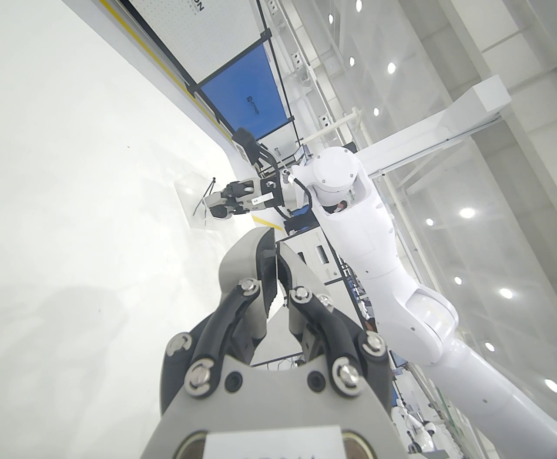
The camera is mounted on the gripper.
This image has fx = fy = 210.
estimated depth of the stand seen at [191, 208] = 14.8 inches
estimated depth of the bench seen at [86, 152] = 8.7 inches
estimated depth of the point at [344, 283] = 42.9 inches
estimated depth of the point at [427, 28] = 99.8 inches
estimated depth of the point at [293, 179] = 12.8 inches
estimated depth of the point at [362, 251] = 12.1 inches
